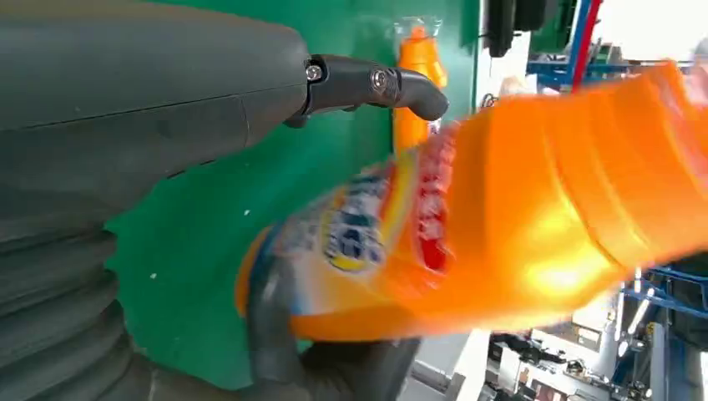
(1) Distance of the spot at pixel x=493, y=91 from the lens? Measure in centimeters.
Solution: 95.9 cm.
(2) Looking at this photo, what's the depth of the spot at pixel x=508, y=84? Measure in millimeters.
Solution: 1038 mm.
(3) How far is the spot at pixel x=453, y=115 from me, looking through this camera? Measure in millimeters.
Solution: 754 mm.
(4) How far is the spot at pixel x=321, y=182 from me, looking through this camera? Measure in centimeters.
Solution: 43.4 cm.
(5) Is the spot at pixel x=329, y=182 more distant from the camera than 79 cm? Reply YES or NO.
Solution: NO.
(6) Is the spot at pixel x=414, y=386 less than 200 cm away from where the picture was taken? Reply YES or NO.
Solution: YES.
